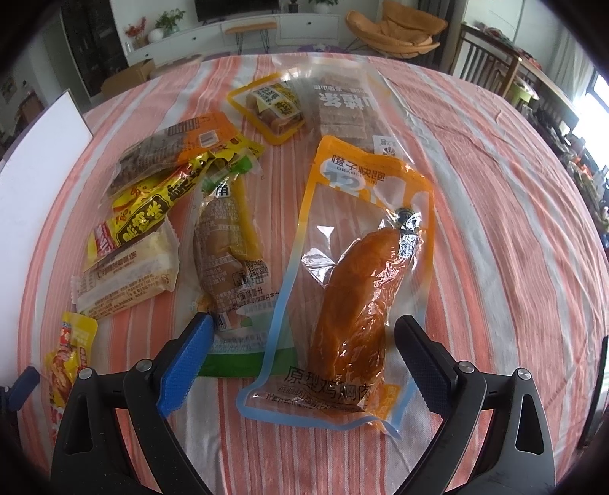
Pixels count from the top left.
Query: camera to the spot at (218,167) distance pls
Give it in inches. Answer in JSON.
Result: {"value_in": 5.8}
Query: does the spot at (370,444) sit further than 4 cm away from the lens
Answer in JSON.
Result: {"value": true}
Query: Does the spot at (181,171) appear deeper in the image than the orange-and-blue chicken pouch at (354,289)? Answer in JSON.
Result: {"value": true}
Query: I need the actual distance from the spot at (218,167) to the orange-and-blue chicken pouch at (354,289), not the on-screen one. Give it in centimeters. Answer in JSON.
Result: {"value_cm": 11.9}
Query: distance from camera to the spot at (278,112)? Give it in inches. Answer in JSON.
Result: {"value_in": 6.9}
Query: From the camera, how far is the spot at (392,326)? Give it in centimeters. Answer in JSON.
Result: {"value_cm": 11.5}
